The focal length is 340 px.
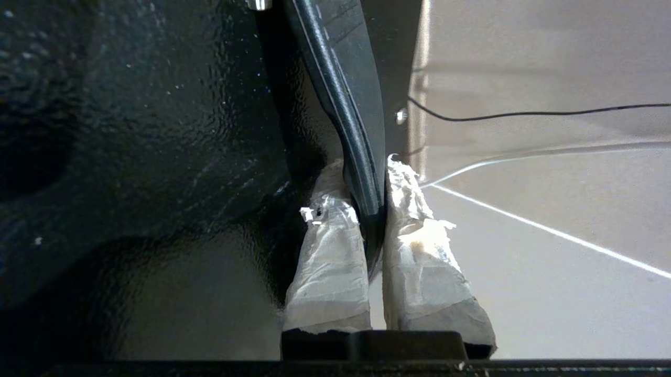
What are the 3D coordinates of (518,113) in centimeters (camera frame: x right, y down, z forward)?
(19.4, -8.0, 35.5)

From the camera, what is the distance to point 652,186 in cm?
33.3

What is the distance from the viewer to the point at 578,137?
339mm

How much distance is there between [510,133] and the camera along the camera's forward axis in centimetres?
38.2

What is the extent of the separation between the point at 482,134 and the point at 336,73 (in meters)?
0.365

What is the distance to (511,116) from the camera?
365 mm

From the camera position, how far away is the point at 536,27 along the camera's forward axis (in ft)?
0.938

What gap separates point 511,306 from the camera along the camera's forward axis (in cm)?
42.2

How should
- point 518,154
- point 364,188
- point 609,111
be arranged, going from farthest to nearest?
point 518,154 > point 609,111 > point 364,188

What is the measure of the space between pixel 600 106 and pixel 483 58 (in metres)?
0.114

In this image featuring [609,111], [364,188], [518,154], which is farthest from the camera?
[518,154]

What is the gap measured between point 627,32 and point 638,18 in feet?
0.036

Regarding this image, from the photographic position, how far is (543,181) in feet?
1.323

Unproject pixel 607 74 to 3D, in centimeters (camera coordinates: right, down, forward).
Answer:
(23.0, -9.7, 28.2)

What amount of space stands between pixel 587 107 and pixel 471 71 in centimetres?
11.2

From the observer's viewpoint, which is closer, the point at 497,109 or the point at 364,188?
the point at 364,188

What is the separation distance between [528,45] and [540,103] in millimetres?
64

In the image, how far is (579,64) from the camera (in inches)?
11.36

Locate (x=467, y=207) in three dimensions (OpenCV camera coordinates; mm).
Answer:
(196, 27, 501)

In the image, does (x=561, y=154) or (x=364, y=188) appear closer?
(x=364, y=188)

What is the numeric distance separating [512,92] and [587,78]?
0.211 ft

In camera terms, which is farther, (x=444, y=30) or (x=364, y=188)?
(x=444, y=30)

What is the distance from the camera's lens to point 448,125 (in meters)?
0.424
